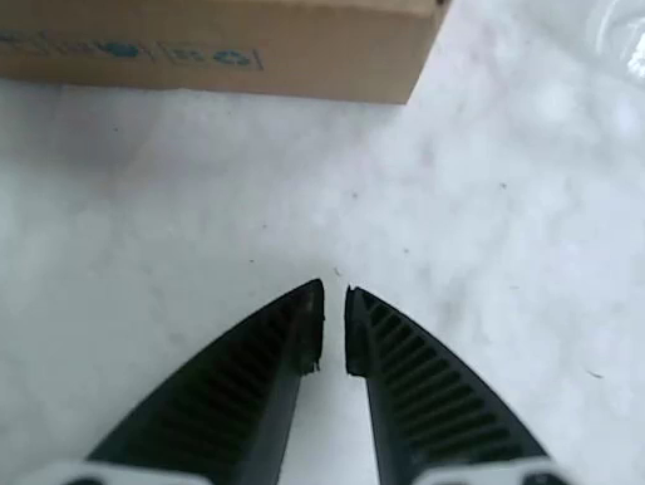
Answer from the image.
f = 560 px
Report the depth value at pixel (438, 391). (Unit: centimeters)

About 9.9 centimeters.

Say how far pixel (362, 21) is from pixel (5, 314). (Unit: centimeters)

The distance is about 11.7 centimeters.

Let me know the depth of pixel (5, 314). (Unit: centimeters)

Approximately 15.1 centimeters.

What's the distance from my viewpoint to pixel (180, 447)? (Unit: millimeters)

About 86 millimeters from the camera.

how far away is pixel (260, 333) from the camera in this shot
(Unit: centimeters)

About 11.7 centimeters.

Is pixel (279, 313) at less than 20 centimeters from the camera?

Yes.

